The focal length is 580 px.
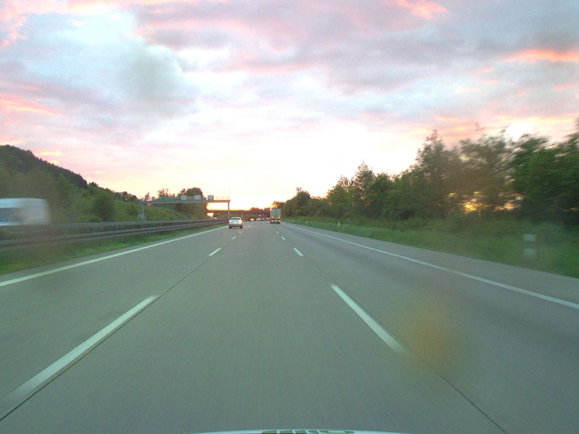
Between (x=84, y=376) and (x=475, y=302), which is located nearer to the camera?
(x=84, y=376)

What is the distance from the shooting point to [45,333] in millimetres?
7588

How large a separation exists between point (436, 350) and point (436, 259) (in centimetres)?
1544

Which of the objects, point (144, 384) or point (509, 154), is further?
point (509, 154)

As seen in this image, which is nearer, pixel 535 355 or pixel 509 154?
pixel 535 355

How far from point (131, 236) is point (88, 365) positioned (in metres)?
28.9

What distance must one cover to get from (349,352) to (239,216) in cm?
7060

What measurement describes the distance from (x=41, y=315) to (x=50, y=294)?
98.7 inches

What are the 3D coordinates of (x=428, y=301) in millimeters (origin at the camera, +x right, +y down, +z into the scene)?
(2586, 1509, 10964)

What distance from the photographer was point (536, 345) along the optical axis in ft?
23.5

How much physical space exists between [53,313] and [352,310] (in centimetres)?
484

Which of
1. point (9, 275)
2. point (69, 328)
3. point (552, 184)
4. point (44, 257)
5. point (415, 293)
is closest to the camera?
point (69, 328)

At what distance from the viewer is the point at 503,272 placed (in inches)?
674

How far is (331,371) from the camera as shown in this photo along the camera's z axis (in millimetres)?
5893

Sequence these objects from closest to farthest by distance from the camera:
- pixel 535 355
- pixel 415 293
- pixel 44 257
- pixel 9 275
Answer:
pixel 535 355
pixel 415 293
pixel 9 275
pixel 44 257

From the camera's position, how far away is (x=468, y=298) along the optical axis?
1149cm

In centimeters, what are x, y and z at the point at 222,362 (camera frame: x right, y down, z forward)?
(-71, 147, 616)

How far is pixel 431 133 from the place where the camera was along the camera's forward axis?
57.8 metres

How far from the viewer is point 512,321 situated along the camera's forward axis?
354 inches

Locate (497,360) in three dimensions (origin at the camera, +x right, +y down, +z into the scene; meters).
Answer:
(2.26, 1.49, 6.42)

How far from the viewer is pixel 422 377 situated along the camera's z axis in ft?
18.9

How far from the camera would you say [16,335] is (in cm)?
747

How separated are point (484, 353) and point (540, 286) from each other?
749 centimetres
